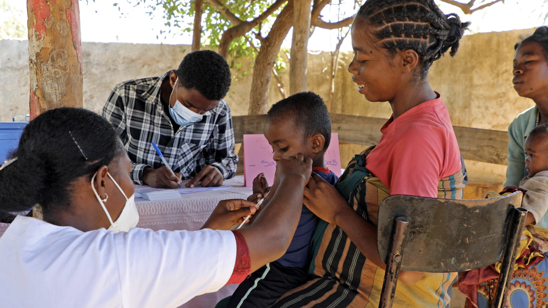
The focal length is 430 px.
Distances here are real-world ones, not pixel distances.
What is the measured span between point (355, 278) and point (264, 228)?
0.56m

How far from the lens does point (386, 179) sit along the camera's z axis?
1.55 metres

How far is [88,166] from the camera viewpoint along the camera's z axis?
1.25 m

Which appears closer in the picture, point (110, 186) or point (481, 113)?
point (110, 186)

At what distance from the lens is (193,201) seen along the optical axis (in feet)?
7.89

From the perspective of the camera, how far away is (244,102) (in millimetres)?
10789

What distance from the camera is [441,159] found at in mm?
1470

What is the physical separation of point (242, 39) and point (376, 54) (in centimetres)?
639

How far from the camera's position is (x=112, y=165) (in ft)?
4.36

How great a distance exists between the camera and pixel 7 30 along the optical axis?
19.1 metres

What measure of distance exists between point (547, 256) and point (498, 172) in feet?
20.7

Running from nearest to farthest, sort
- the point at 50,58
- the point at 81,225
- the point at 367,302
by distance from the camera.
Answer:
the point at 81,225, the point at 367,302, the point at 50,58

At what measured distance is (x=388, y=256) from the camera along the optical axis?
4.58 feet

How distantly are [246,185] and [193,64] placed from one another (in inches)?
35.6

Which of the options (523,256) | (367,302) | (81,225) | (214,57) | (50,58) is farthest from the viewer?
(214,57)

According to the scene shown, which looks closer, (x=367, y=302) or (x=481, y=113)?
(x=367, y=302)

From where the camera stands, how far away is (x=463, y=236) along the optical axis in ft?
4.71

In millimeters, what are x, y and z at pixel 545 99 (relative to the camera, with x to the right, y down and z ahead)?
(1873, -373, 2957)

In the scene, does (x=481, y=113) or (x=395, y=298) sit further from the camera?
(x=481, y=113)

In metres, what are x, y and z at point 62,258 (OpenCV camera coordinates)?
(-0.54, 0.27, 1.09)

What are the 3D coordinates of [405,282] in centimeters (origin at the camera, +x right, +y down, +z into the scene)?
(47, 46, 154)

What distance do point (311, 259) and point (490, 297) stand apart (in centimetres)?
134

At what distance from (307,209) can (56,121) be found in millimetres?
1089
